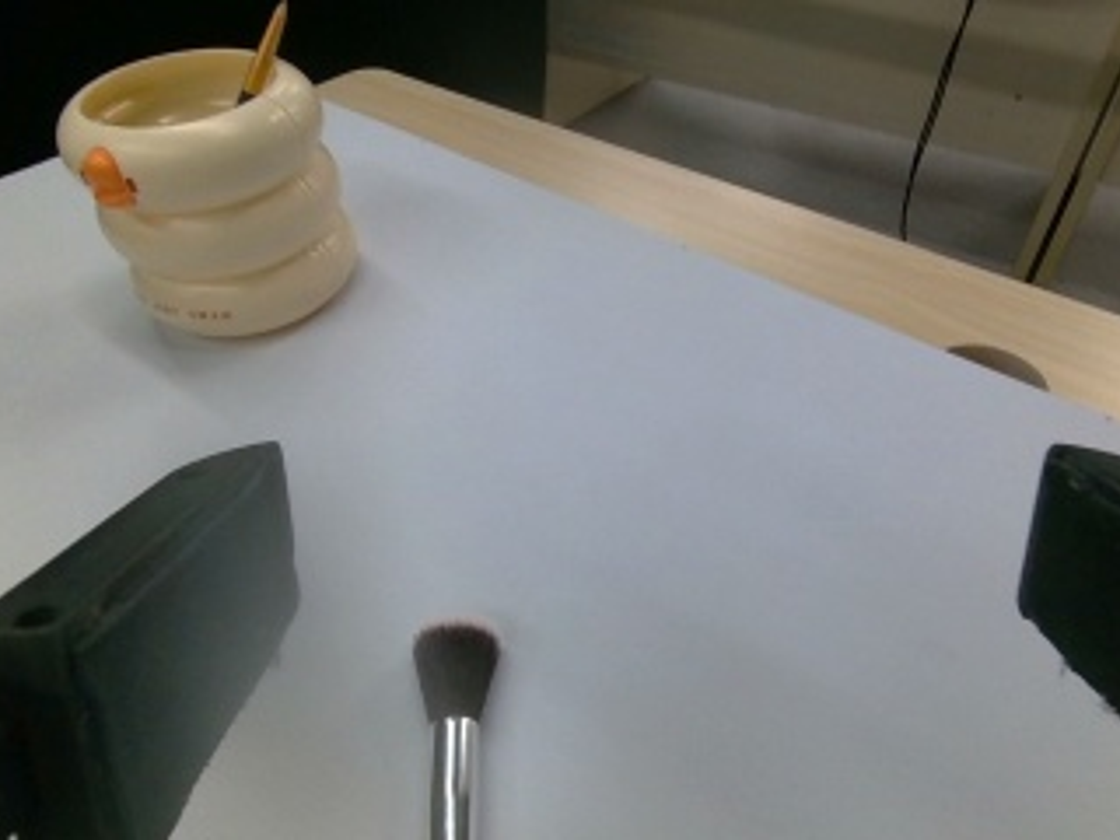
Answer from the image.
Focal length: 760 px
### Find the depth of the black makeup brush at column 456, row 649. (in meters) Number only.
0.218

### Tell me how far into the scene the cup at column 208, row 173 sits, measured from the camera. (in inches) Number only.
11.3

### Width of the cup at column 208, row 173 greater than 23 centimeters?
Nope.

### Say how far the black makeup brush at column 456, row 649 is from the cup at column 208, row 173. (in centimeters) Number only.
20.5

